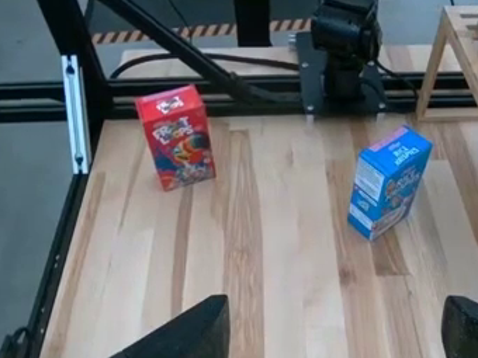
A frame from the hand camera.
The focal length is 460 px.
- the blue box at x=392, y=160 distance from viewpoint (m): 0.479
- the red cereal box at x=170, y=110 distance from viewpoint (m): 0.523
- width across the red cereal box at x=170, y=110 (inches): 2.8
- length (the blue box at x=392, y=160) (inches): 5.5
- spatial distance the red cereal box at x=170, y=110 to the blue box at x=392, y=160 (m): 0.259
